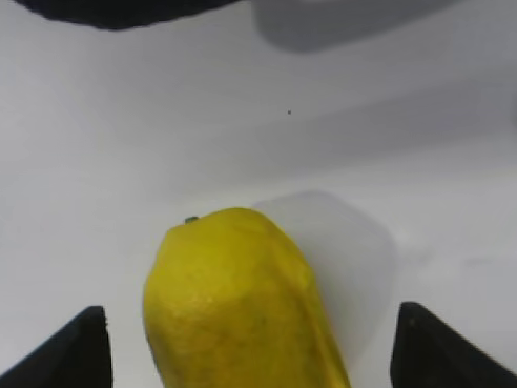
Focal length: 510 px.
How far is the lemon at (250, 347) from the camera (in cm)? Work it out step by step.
True size ≈ 4.1 cm
Endpoints: (162, 377), (328, 322)
Size in pixels = sqrt((328 - 162)^2 + (377 - 322)^2) = 175 px
Depth = focal length * true size / size in pixels = 510 * 4.1 / 175 = 11.9 cm
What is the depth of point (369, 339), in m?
0.16
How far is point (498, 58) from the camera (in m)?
0.17
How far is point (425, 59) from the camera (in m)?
0.17
